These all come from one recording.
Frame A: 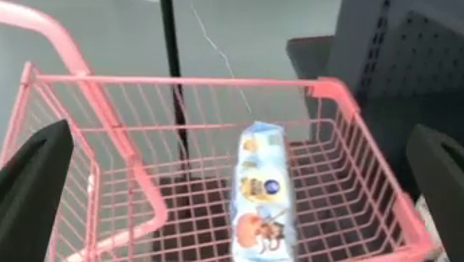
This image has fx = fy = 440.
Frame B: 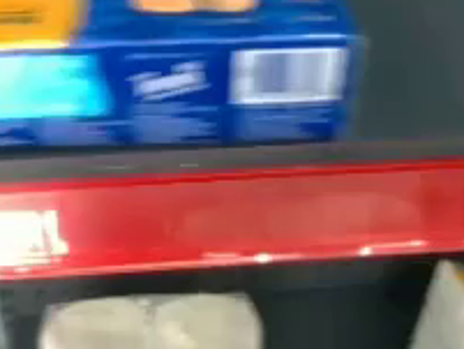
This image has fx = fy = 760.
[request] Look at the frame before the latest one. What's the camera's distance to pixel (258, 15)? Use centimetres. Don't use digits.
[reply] two hundred thirteen centimetres
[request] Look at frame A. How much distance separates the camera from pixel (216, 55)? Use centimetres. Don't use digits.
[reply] one hundred ninety-one centimetres
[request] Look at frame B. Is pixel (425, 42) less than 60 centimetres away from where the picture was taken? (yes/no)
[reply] yes
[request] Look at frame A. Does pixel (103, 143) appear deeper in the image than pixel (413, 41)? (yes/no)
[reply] yes
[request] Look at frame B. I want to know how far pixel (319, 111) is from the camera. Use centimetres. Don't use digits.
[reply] twenty-nine centimetres
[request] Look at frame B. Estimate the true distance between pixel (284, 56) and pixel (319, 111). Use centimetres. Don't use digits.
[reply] three centimetres
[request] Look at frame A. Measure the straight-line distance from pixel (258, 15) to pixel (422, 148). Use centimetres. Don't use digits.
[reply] two hundred eight centimetres
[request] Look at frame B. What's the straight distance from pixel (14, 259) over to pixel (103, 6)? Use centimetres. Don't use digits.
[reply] ten centimetres
